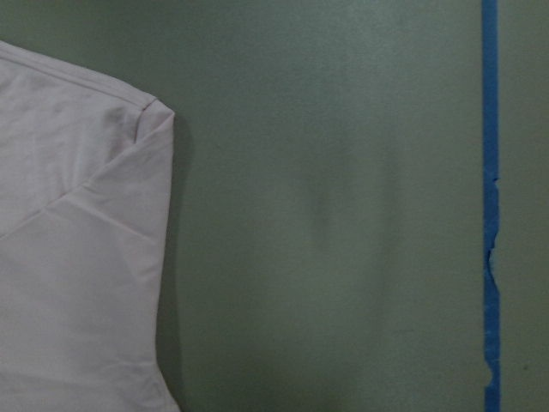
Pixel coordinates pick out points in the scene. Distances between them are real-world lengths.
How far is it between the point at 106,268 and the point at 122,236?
22 mm

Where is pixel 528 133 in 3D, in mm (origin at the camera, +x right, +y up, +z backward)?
(162, 46, -253)

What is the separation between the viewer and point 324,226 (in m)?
0.254

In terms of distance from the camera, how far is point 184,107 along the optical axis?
0.847 feet

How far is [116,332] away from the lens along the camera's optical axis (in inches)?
9.62

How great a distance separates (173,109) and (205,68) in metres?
0.034

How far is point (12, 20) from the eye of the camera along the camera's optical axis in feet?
0.860

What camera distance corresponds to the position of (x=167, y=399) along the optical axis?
246mm

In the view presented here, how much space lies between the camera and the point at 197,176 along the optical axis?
10.12 inches

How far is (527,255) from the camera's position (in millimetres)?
252

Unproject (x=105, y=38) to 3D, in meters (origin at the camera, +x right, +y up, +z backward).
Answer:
(-0.111, 0.109, -0.260)

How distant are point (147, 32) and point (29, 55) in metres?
0.080

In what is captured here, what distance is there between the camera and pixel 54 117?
259mm

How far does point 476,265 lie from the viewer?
252 millimetres

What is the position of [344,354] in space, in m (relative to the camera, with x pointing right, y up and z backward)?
(0.044, -0.095, -0.252)

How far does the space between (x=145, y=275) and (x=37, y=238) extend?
77 millimetres

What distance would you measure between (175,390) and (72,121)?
186 mm

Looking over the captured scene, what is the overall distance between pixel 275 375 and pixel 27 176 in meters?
0.207
